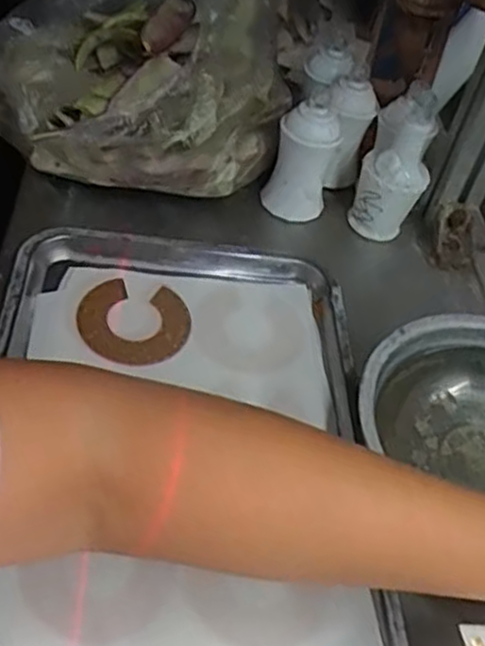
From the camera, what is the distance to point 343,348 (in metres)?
0.555

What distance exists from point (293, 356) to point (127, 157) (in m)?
0.227

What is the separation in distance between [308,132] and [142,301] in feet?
0.684

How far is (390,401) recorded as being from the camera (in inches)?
20.00

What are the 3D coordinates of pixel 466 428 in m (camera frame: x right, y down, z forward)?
(0.161, 0.076, 0.523)

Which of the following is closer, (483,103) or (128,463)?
(128,463)

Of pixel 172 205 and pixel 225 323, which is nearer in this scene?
pixel 225 323

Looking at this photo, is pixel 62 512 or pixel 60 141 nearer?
pixel 62 512

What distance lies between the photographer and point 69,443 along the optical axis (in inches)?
10.52

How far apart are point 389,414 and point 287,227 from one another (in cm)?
23.0

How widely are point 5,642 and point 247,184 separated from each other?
1.389 feet

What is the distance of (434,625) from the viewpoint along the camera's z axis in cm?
41.8

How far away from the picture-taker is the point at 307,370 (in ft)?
1.780

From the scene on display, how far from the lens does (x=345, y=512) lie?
28.9 cm

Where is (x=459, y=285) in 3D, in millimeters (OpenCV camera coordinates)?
(198, -35, 653)

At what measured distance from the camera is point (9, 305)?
52.4 centimetres

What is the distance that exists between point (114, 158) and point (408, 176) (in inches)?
10.14

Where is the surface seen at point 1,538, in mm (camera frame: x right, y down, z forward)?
(-91, 81, 271)

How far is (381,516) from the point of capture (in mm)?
293

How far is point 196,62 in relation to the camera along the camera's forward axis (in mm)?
596

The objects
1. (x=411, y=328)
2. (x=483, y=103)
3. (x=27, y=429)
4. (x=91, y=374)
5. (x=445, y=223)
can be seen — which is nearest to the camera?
(x=27, y=429)

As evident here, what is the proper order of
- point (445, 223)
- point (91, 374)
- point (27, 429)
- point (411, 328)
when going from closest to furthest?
point (27, 429) < point (91, 374) < point (411, 328) < point (445, 223)

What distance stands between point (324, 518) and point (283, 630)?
157 millimetres
